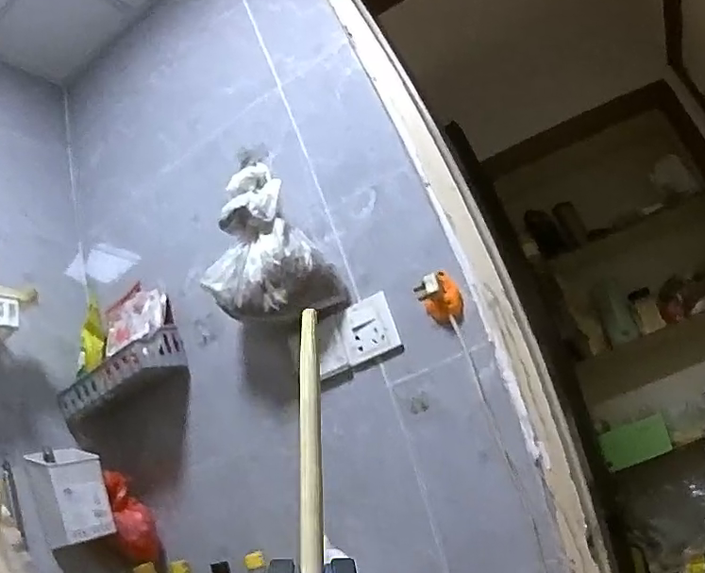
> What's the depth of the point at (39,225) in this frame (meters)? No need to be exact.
1.15m
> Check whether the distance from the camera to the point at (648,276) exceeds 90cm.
yes
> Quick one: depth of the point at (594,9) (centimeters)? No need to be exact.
166cm
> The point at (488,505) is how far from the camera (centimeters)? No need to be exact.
71cm
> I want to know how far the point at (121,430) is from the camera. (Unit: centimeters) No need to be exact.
104cm
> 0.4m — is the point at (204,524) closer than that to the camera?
no
